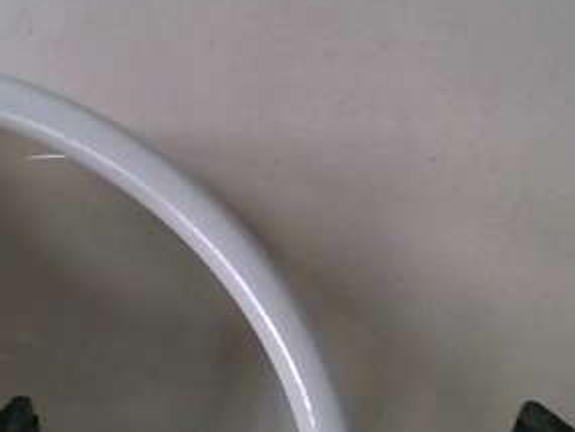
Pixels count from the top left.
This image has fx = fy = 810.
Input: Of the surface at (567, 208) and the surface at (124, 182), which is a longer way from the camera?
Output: the surface at (567, 208)
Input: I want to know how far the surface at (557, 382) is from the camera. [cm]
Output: about 16.5 cm
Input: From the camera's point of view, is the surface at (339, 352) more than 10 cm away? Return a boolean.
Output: true
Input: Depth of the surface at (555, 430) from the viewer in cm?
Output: about 9.4 cm
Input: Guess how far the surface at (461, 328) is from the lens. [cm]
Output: about 16.2 cm
